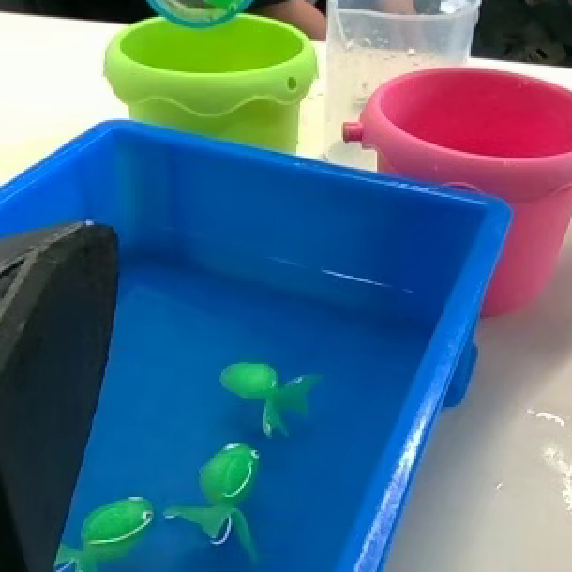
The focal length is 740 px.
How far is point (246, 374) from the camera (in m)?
0.29
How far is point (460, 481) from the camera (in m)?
0.27
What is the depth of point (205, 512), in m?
0.24
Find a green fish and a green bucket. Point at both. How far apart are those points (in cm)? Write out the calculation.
Green fish: at (111, 529), depth: about 22.8 cm
Green bucket: at (229, 81), depth: about 35.6 cm
Offset across the image: about 17.6 cm
Depth offset = 35.6 - 22.8 = 12.8 cm
Total distance = sqrt(offset across the image^2 + depth offset^2) = sqrt(17.6^2 + 12.8^2) = 21.8 cm
